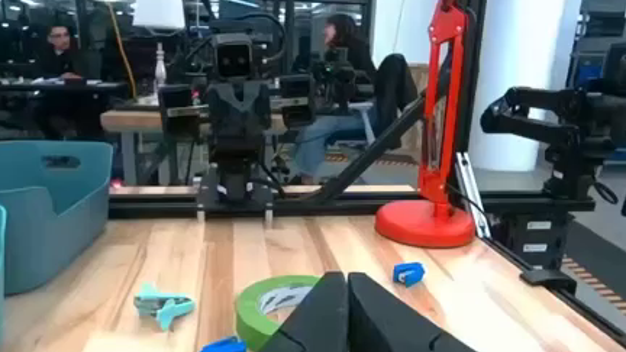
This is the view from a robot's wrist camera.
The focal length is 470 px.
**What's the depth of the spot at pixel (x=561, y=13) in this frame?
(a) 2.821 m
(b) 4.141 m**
b

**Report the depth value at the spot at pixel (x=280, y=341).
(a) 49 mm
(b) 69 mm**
b

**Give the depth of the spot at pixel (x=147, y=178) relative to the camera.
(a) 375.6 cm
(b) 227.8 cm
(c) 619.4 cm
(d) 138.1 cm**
b

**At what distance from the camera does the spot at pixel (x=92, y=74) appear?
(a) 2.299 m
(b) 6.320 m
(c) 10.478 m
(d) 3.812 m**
d

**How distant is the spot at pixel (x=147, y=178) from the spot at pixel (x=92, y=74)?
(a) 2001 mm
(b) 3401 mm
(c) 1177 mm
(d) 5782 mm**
a

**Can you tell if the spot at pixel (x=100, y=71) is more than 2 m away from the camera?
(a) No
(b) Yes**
b

